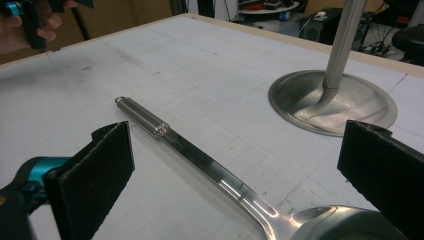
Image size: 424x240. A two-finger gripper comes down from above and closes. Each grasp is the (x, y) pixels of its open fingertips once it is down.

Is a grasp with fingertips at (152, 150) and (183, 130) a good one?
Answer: Yes

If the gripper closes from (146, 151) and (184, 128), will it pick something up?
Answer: Yes

